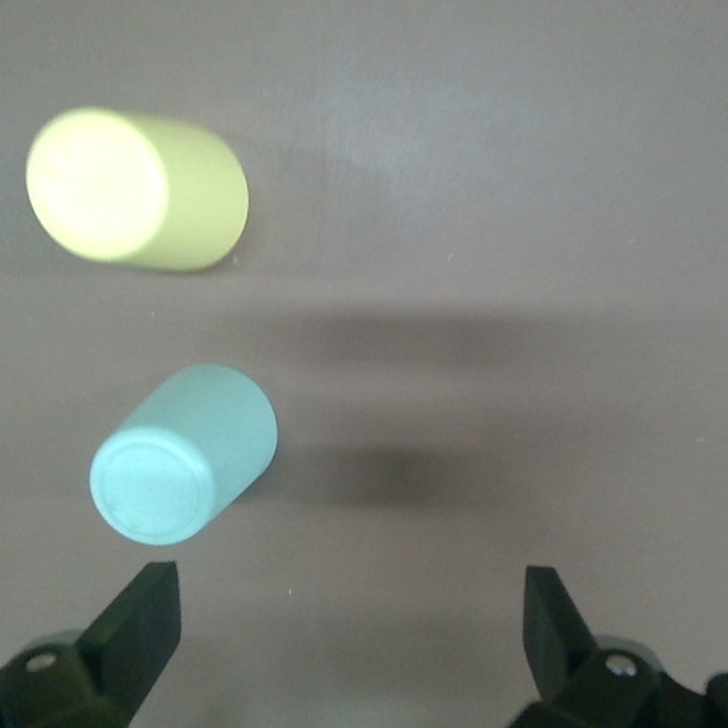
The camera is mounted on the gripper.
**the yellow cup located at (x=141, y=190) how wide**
Roughly 61 mm

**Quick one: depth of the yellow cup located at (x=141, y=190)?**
Roughly 226 mm

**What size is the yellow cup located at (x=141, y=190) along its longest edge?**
Roughly 99 mm

